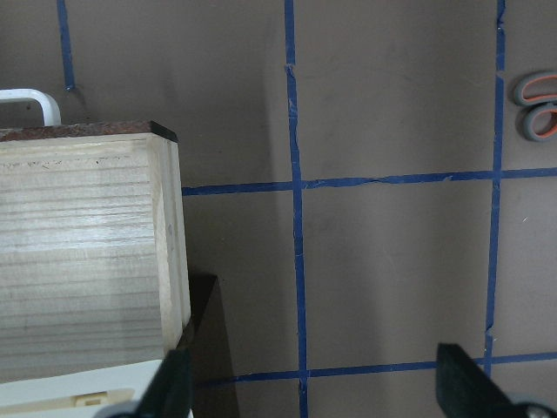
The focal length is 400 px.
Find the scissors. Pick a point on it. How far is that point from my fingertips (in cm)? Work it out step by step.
Where the fingertips would meet: pixel (310, 354), depth ~ 16.0 cm
Scissors: pixel (544, 104), depth ~ 46.7 cm
Ahead = object depth - fingertip depth = 46.7 - 16.0 = 30.7 cm
Right of the fingertips ~ 29.4 cm
Down from the fingertips ~ -17.9 cm
Straight-line distance = sqrt(ahead**2 + right**2 + down**2) = sqrt(30.7**2 + 29.4**2 + (-17.9)**2) = 46.1 cm
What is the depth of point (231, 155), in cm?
46.4
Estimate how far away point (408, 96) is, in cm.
46.1
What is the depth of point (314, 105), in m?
0.46
